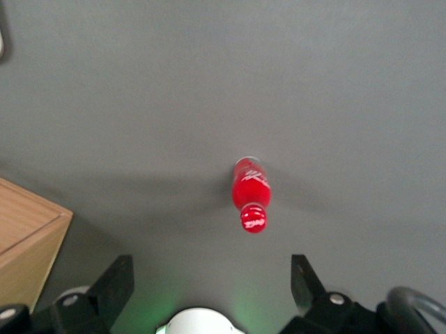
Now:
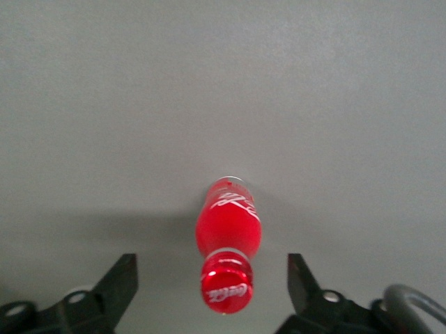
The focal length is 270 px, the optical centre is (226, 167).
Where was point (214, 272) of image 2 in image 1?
[247, 214]
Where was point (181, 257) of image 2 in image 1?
[214, 209]
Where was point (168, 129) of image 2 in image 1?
[207, 123]
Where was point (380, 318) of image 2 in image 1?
on the gripper
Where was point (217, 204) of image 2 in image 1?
[244, 178]
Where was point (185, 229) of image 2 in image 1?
[217, 191]
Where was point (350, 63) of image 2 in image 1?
[338, 78]
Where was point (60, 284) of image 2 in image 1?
[133, 225]
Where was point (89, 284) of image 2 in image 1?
[152, 226]
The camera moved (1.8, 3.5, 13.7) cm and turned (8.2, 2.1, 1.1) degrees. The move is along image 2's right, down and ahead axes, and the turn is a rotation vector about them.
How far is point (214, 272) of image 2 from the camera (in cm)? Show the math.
In image 1: (247, 214)
Lens distortion: small
Without the rotation = (247, 214) rotated by (-8.2, -2.1, -1.1) degrees = (239, 255)
Parallax in x = 239 - 214 = 25 px
Pixels from centre = 239 - 226 = 13 px
Depth = (focal length * move right - pixels from centre * move ahead) / parallax = (270 * 1.8 - 13 * 13.7) / 25 = (486 - 178.1) / 25 = 307.9 / 25 = 12.3 cm
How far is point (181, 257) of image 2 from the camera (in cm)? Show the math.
In image 1: (214, 209)
Lens distortion: small
Without the rotation = (214, 209) rotated by (-8.2, -2.1, -1.1) degrees = (205, 250)
Parallax in x = 205 - 181 = 24 px
Pixels from centre = 205 - 226 = -21 px
Depth = (focal length * move right - pixels from centre * move ahead) / parallax = (270 * 1.8 - (-21) * 13.7) / 24 = (486 - (-287.7)) / 24 = 773.7 / 24 = 32.2 cm
